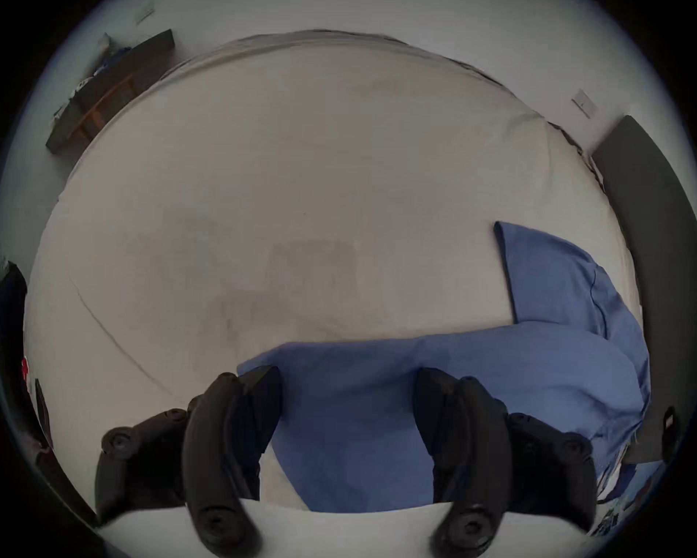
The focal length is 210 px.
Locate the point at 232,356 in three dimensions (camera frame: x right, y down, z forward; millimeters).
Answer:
(-65, 43, 100)

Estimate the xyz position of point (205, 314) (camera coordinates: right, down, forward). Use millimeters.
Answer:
(-86, 21, 104)

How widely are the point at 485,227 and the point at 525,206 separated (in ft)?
0.305

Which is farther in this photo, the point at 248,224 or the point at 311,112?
the point at 311,112

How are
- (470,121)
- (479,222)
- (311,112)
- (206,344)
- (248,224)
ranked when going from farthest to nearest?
(470,121) → (311,112) → (479,222) → (248,224) → (206,344)

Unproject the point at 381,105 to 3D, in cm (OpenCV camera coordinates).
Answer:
(3.9, -20.8, 19.0)

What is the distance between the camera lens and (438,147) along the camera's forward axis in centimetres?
17.3

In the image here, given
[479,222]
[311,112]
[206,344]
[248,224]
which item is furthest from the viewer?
[311,112]

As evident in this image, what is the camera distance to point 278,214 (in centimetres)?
12.9

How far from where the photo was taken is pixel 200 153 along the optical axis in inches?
5.62

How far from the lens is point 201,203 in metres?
0.127

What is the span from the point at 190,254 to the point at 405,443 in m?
0.184

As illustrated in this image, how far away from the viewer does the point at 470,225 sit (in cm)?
14.4

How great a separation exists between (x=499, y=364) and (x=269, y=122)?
0.951 ft

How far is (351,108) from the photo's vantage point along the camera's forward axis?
0.180 m

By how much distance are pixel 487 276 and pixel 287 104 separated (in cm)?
26.6

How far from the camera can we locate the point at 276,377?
10.0 centimetres

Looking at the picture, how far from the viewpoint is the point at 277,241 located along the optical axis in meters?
0.123

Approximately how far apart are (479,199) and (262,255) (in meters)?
0.184

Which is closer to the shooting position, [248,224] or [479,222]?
[248,224]

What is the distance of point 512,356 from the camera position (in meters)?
0.114

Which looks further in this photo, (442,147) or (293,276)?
(442,147)

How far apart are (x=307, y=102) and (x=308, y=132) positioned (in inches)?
2.82
